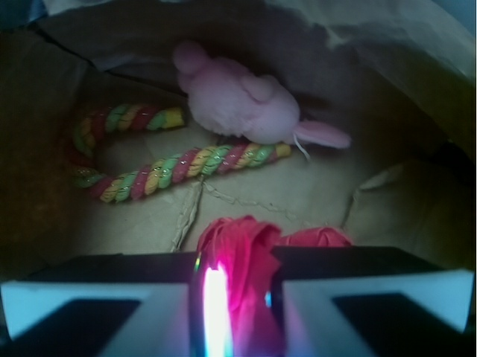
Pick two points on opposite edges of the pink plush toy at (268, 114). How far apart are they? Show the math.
Real span ~ 10.1 cm
Edges: (178, 75), (342, 147)
Span in pixels = sqrt((342 - 178)**2 + (147 - 75)**2) = 179 px
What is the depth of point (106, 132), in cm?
16.9
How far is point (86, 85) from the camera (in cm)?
16.7
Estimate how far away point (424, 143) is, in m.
0.16
